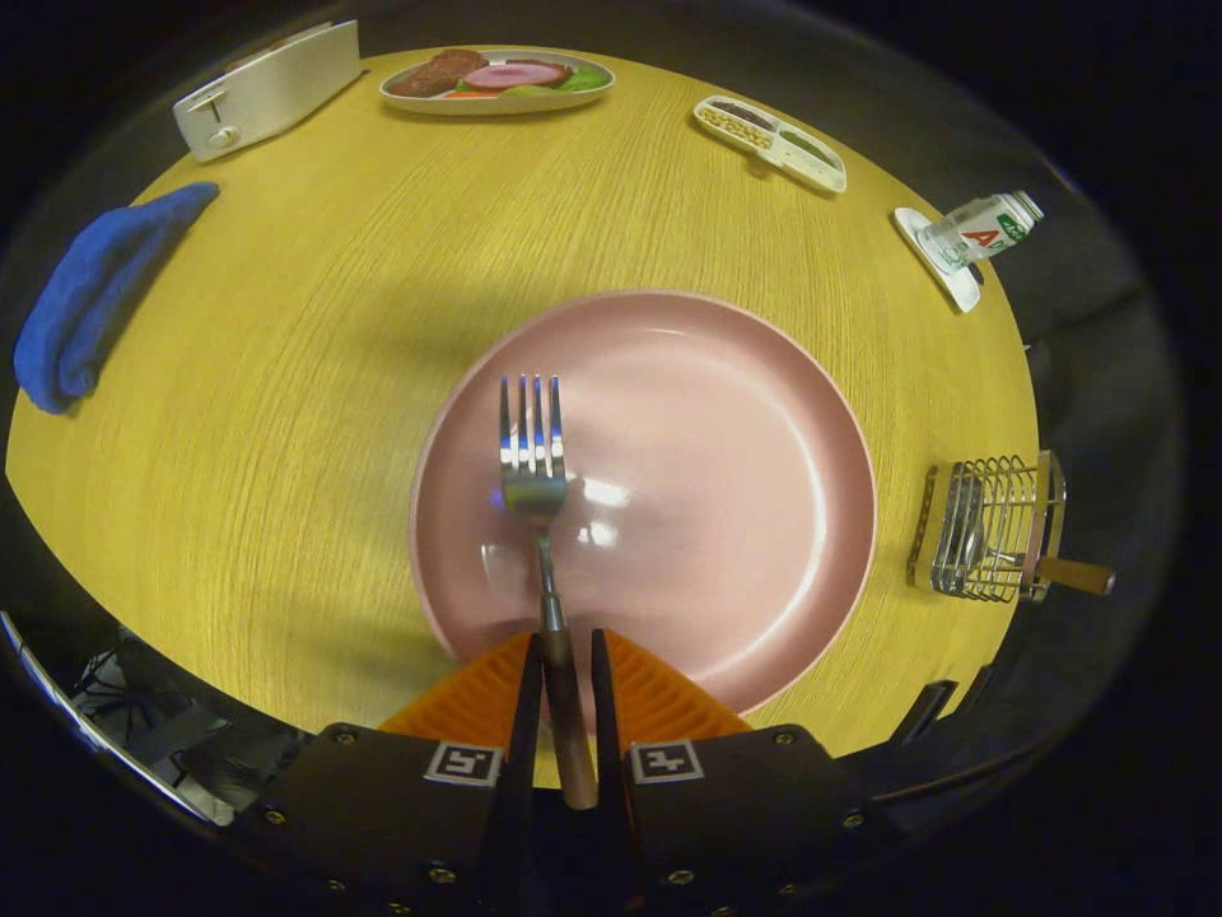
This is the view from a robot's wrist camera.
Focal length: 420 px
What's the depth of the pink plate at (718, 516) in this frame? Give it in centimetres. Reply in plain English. That's 18 cm.
